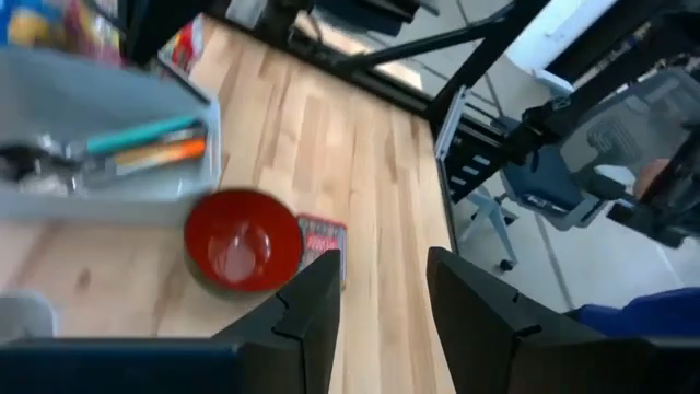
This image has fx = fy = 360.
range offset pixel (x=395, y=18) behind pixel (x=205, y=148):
73.3 cm
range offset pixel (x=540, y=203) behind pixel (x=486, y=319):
159.8 cm
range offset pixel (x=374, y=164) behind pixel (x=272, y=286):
25.7 cm
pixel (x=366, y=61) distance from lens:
66.6 cm
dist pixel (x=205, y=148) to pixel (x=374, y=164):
28.6 cm
